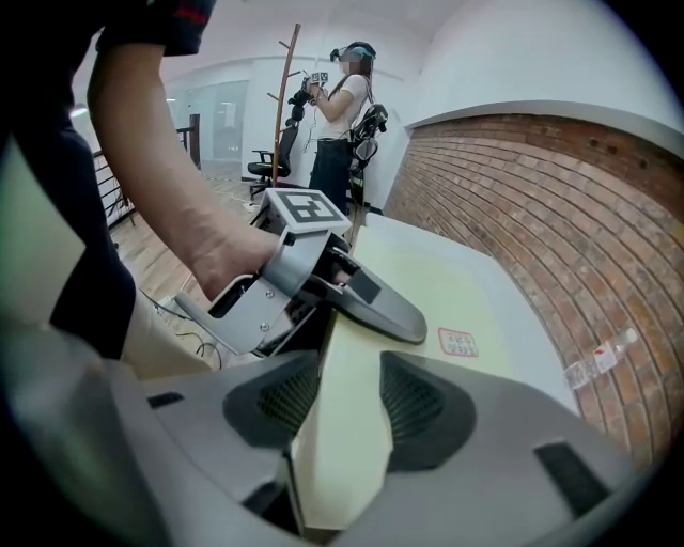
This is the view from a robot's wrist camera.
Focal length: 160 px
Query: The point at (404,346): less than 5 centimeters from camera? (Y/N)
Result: N
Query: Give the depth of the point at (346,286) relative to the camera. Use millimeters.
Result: It's about 113 millimeters away.
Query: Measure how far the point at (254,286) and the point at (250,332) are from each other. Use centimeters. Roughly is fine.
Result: roughly 3 centimeters
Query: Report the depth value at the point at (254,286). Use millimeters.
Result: That's 100 millimeters.
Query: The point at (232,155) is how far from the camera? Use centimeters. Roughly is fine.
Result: It's roughly 224 centimeters from the lens.
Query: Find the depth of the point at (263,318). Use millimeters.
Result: I'd say 94 millimeters.
